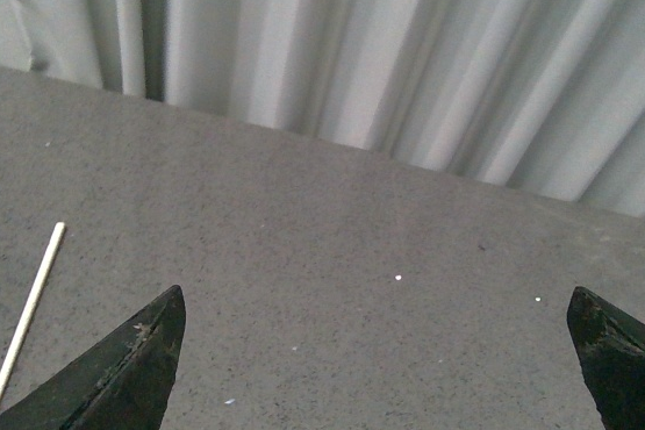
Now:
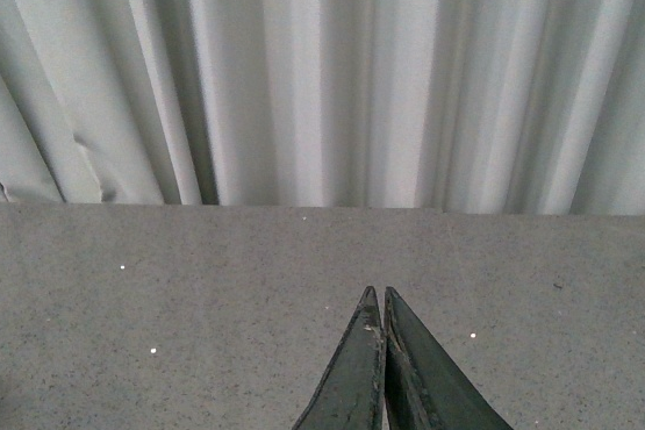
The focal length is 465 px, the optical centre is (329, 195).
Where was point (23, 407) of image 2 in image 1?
out of view
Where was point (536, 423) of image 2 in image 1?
[440, 362]
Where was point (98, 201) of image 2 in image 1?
[25, 69]
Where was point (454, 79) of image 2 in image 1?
[433, 29]
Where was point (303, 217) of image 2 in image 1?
[252, 134]
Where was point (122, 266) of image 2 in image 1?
[47, 143]
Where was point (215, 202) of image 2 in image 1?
[160, 99]
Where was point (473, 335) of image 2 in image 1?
[398, 277]
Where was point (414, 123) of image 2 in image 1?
[383, 64]
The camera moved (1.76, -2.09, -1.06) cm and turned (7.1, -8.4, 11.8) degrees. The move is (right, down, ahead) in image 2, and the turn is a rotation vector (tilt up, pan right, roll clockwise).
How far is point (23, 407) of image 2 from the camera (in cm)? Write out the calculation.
Match in image 1: out of view, so can't triangulate
Depth ≈ 39.3 cm
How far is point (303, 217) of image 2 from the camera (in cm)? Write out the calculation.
Match in image 1: (252, 134)
Lens distortion: small
Corrected for the turn = (252, 134) rotated by (-7.1, 8.4, -11.8) degrees = (316, 202)
Parallax in y = 202 − 217 = -15 px
Pixels from centre = 202 − 195 = 7 px
Depth = (focal length × move down − pixels from centre × move ahead) / parallax = (465 × (-2.09) − 7 × (-1.06)) / (-15) = (-971.85 − (-7.42)) / (-15) = -964.43 / (-15) = 64.3 cm
